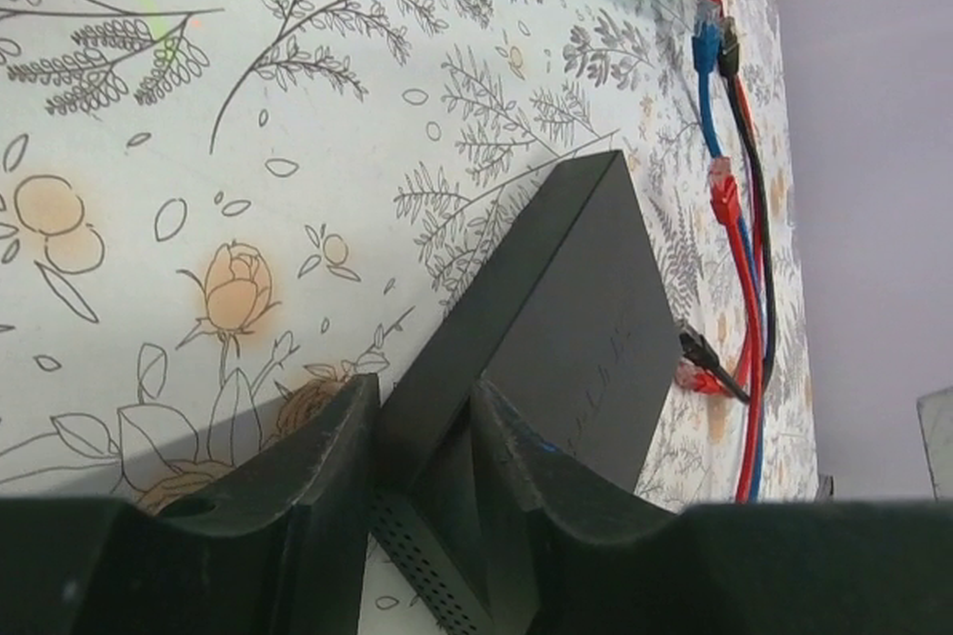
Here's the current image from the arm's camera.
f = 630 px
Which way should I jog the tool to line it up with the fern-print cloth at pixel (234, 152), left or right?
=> Left
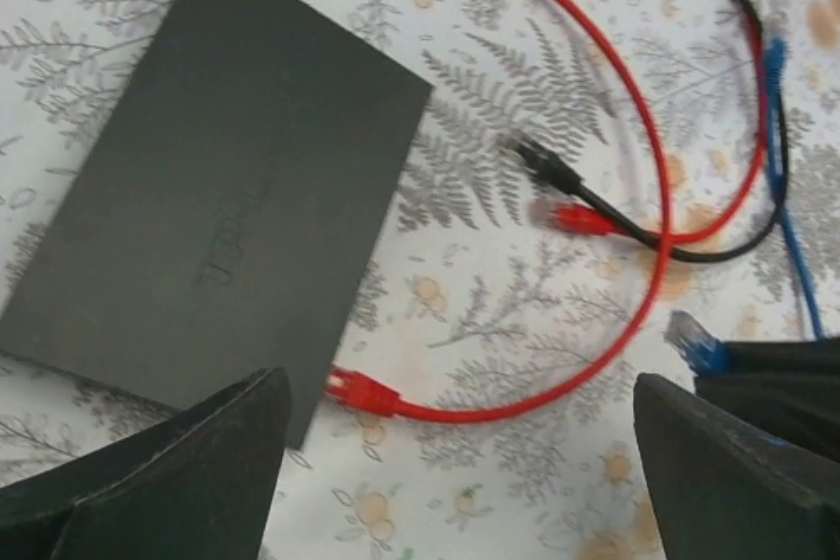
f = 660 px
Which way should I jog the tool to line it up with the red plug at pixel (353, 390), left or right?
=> Left
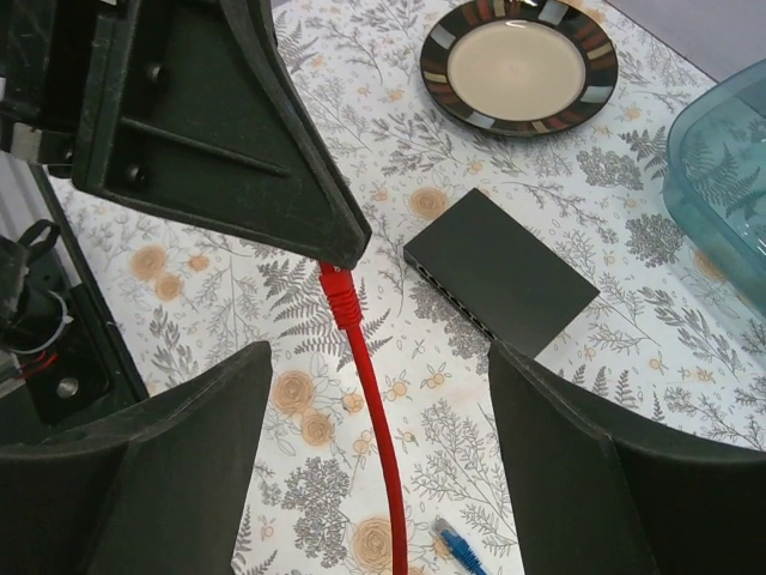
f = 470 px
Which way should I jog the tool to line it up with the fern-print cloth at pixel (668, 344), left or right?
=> Right
